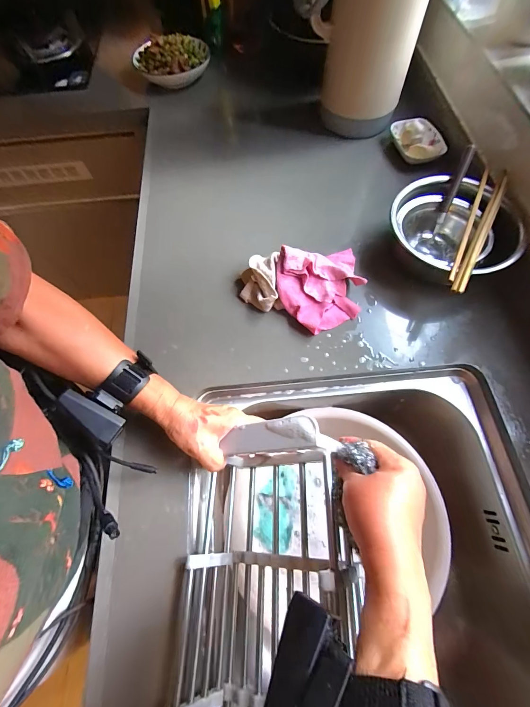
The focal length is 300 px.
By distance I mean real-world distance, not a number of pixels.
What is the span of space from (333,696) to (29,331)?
36.1 cm

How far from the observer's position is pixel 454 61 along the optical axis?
0.537 metres

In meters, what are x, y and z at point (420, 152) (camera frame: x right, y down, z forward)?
(0.294, -0.381, 0.571)

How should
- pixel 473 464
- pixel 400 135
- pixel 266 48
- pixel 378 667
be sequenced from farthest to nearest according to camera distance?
pixel 266 48 → pixel 400 135 → pixel 473 464 → pixel 378 667

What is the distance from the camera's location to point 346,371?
16.57 inches

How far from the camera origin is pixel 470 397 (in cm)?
42.6

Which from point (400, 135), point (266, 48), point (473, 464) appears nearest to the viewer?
point (473, 464)

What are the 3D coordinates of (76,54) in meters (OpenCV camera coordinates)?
(-0.533, -0.848, 0.855)

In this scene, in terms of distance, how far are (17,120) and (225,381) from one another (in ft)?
2.895

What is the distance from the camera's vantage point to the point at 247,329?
45.0 centimetres

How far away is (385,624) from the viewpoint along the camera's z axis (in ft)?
0.610

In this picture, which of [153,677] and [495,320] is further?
[495,320]

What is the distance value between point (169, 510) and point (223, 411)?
0.135 m

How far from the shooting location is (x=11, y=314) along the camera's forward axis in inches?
10.20

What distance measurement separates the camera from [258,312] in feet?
1.511

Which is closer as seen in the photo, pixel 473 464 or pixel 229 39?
pixel 473 464

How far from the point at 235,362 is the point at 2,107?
90.3cm

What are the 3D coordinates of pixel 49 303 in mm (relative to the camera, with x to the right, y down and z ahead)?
(-212, -49, 296)

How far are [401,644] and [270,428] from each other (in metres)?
0.186

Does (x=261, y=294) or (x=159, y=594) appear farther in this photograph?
(x=261, y=294)

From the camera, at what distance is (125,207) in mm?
925

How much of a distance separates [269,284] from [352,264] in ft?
0.474

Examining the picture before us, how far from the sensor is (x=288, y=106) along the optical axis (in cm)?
60.0
